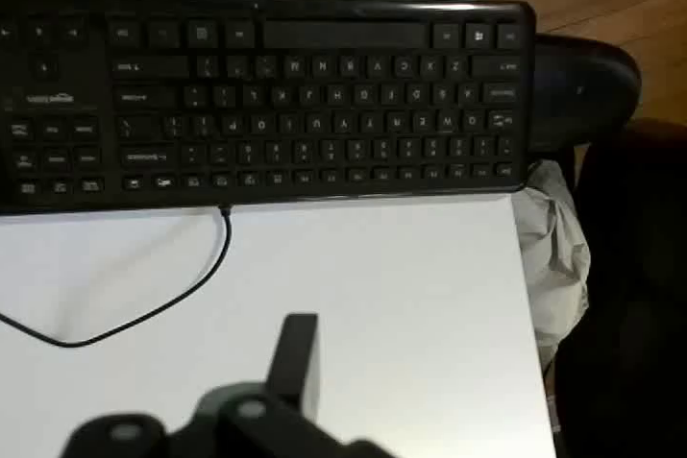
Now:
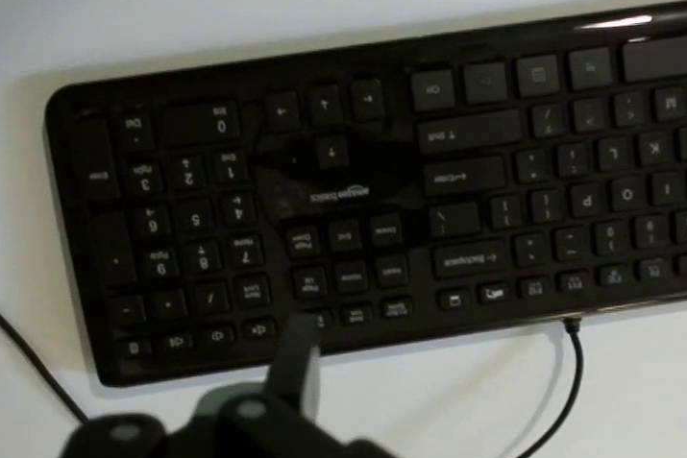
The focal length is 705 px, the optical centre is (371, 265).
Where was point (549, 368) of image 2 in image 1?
[212, 239]
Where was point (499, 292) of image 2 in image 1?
[167, 181]
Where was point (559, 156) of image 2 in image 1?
[214, 92]
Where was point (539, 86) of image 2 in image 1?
[202, 42]
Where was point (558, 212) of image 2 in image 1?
[212, 131]
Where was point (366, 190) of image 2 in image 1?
[71, 98]
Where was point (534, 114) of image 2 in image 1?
[198, 61]
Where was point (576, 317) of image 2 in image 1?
[225, 205]
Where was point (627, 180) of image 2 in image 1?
[262, 115]
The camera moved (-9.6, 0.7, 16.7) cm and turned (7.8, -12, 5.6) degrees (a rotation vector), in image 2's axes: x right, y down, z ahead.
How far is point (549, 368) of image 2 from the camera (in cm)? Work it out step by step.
Same point in image 1: (212, 239)
Lens distortion: small
Corrected for the turn = (212, 239) rotated by (-7.8, 12, -5.6) degrees = (365, 343)
Disparity in x = 365 - 549 = -184 px
Pixels from centre = 365 - 371 = -6 px
Depth = (focal length * move right - pixels from centre * move ahead) / disparity = (705 * (-9.6) - (-6) * 16.7) / (-184) = (-6768 - (-100.2)) / (-184) = -6667.8 / (-184) = 36.2 cm
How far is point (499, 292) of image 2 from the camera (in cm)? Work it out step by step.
Same point in image 1: (167, 181)
Lens distortion: small
Corrected for the turn = (167, 181) rotated by (-7.8, 12, -5.6) degrees = (318, 291)
Disparity in x = 318 - 499 = -181 px
Pixels from centre = 318 - 371 = -53 px
Depth = (focal length * move right - pixels from centre * move ahead) / disparity = (705 * (-9.6) - (-53) * 16.7) / (-181) = (-6768 - (-885.1)) / (-181) = -5882.9 / (-181) = 32.5 cm
